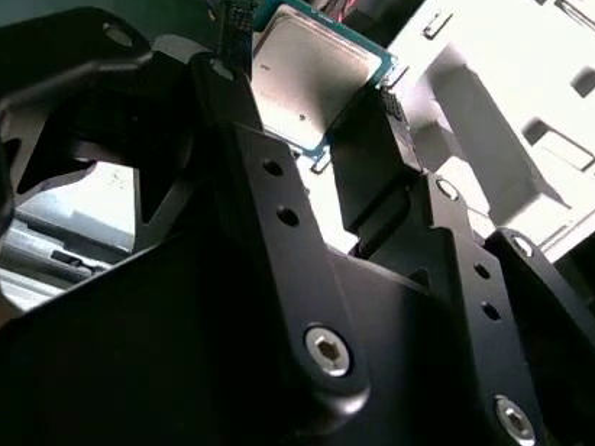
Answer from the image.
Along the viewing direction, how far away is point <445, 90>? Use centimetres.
Roughly 39.3cm
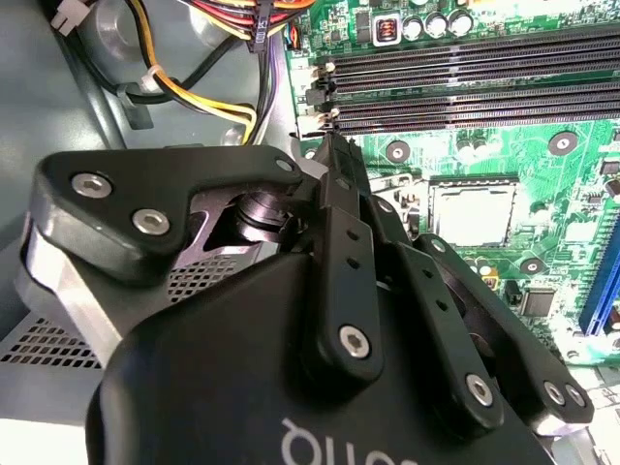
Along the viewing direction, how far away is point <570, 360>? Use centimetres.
Roughly 25.8cm
